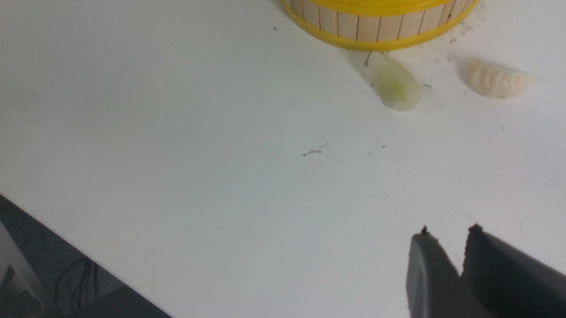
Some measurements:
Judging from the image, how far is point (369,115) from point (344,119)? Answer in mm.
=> It comes to 23 millimeters.
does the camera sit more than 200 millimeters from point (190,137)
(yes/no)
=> Yes
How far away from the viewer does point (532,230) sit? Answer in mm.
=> Point (532,230) sits about 321 millimeters away.
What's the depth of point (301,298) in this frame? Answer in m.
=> Close to 0.331 meters.
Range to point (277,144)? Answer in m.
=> 0.372 meters.
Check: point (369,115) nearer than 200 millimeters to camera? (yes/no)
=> No
